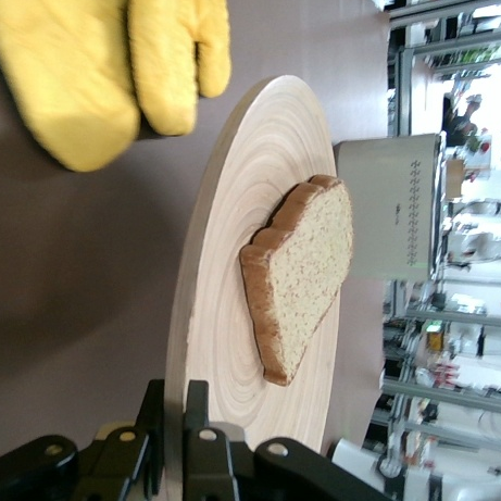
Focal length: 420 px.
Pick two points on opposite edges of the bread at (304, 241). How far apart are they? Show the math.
True span: about 11.8 cm
Edge pixels: (255, 336), (337, 179)
Span in pixels = sqrt((337 - 255)^2 + (336 - 179)^2) = 177 px
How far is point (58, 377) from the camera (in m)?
0.260
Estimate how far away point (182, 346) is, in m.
0.143
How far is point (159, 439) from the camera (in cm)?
13.2
